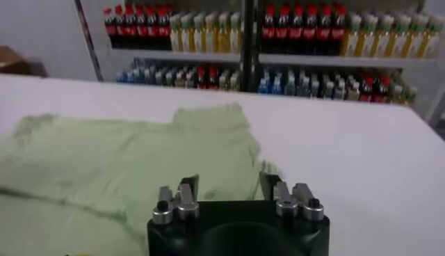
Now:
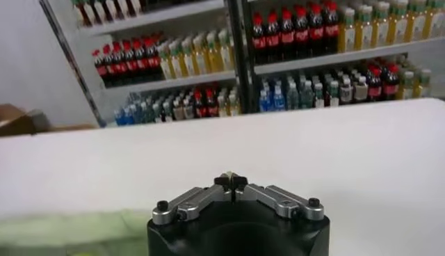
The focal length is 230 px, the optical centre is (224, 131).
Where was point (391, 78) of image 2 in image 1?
[382, 90]
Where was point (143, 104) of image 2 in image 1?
[146, 71]
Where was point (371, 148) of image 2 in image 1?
[342, 136]
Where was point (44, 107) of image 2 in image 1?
[43, 56]
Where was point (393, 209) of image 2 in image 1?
[346, 180]
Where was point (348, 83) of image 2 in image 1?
[342, 86]
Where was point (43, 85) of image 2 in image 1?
[46, 34]
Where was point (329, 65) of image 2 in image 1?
[328, 66]
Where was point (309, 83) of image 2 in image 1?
[307, 80]
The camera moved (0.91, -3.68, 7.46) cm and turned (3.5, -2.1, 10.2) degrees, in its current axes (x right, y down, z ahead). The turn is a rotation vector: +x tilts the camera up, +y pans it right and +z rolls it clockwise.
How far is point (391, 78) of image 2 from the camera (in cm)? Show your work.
Same point in image 1: (382, 90)
Lens distortion: small
With the camera's turn undone = (382, 90) rotated by (-3.5, 2.1, -10.2) degrees = (384, 75)
Parallax in x = 384 - 391 = -7 px, too small to triangulate
Depth by eye ≈ 117.4 cm
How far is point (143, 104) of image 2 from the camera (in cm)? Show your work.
Same point in image 1: (146, 71)
Lens distortion: small
With the camera's turn undone = (146, 71) rotated by (-3.5, 2.1, -10.2) degrees = (148, 100)
Parallax in x = 148 - 143 = 5 px, too small to triangulate
Depth by eye ≈ 148.8 cm
